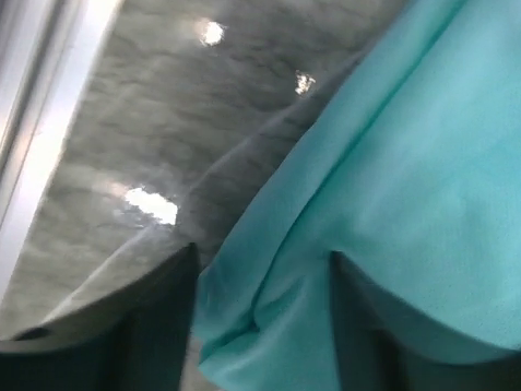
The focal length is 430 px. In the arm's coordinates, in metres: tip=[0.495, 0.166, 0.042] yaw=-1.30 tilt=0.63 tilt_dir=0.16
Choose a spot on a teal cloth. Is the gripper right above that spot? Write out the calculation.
Teal cloth: pixel (464, 167)
Going straight down, the gripper lands at: (263, 257)
Gap right in the picture: about 0.073 m
Gap up in the picture: about 0.031 m
Picture right, in the arm's axes = (cos(yaw), sin(yaw)) = (cos(-1.30), sin(-1.30)) = (0.267, -0.964)
Picture up, in the arm's axes = (-sin(yaw), cos(yaw)) = (0.964, 0.267)
Move = gap right * picture right + gap up * picture up = 0.073 * (0.267, -0.964) + 0.031 * (0.964, 0.267) = (0.049, -0.062) m
Goal = tip + move = (0.495, 0.166) + (0.049, -0.062) = (0.544, 0.104) m
Distance to move = sqrt(0.049^2 + (-0.062)^2) = 0.079 m
Lined up (within 0.02 m)? 0.079 >= 0.02, so no
